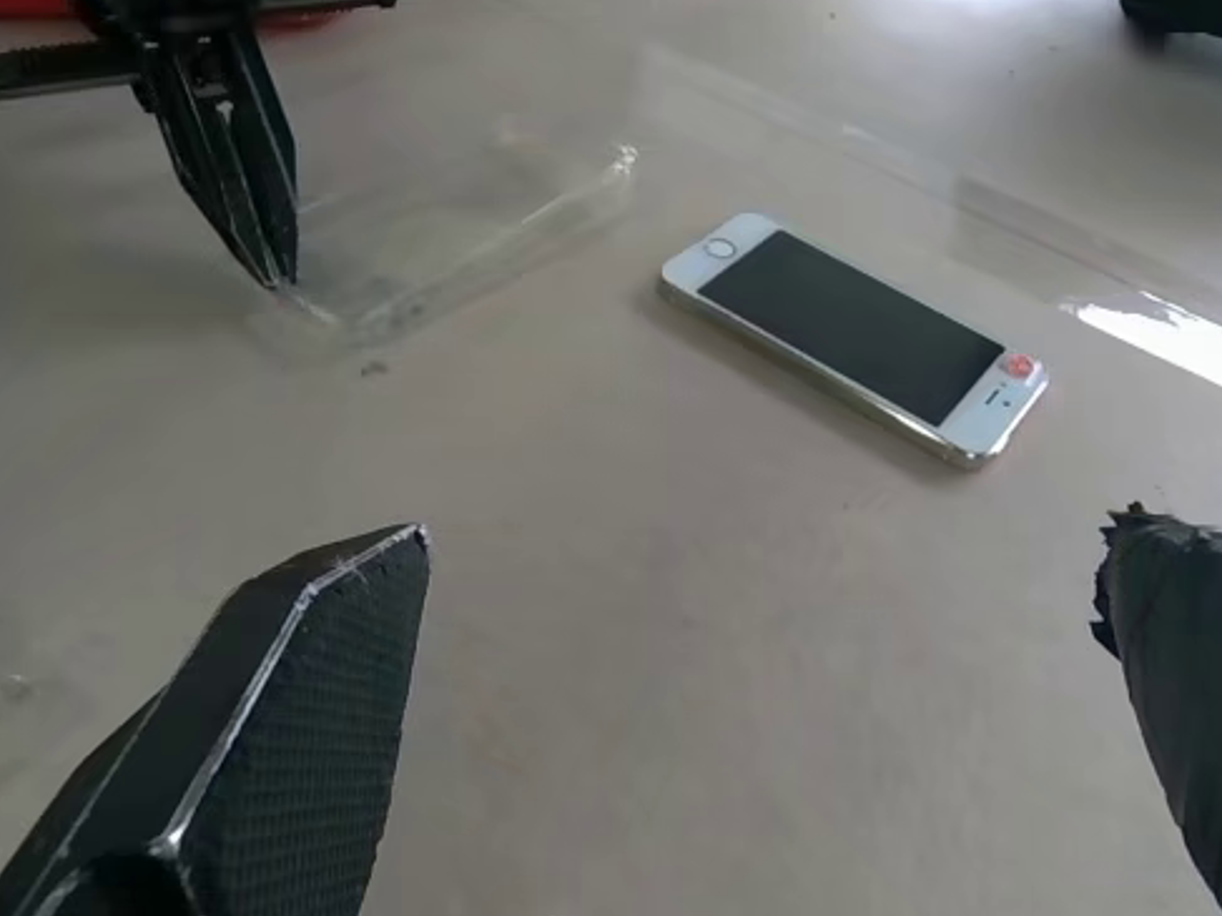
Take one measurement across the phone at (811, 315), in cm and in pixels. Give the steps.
Physical span: about 11.7 cm
Edge pixels: (686, 248), (1018, 425)
Span in the image = sqrt((1018 - 686)^2 + (425 - 248)^2) = 376 px
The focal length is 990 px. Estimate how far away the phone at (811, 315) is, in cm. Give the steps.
Distance from the camera = focal length * physical span / span in the image = 990 * 11.7 / 376 = 30.8 cm
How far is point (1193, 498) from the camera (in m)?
0.270
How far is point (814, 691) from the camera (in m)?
0.224
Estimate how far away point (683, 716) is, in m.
0.218
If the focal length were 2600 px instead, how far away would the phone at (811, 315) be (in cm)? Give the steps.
Distance from the camera = focal length * physical span / span in the image = 2600 * 11.7 / 376 = 80.9 cm
